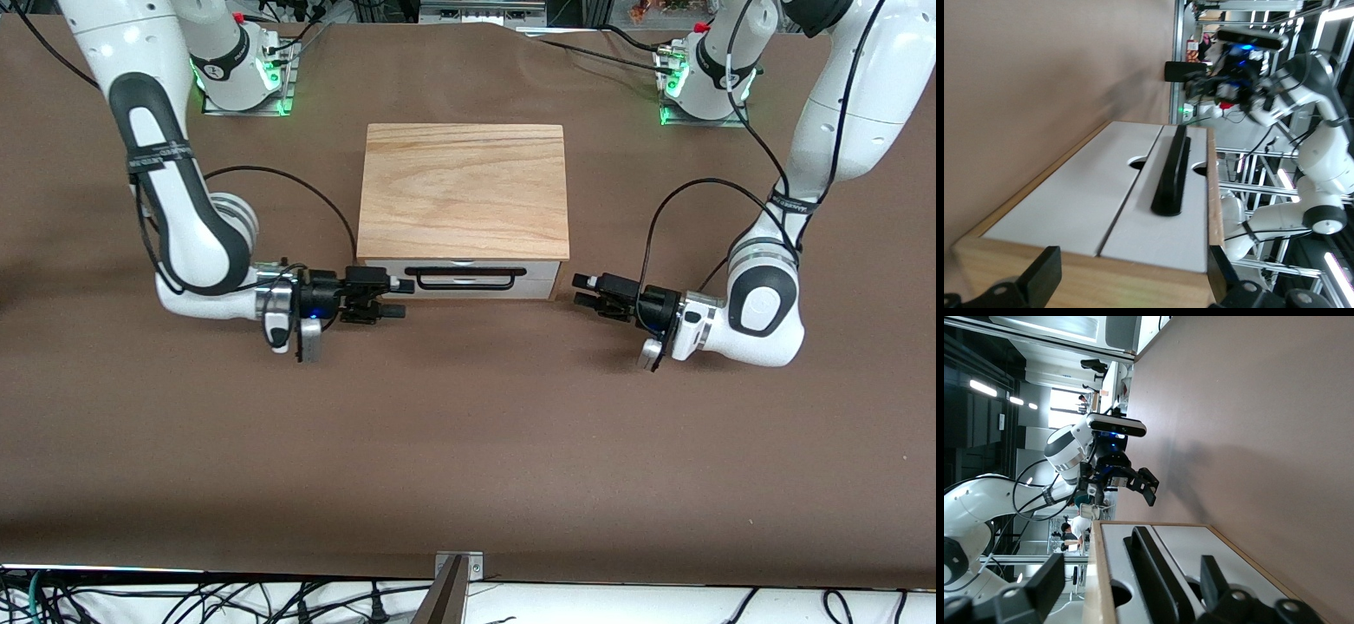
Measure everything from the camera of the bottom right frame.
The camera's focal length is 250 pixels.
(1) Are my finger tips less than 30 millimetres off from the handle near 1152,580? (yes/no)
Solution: No
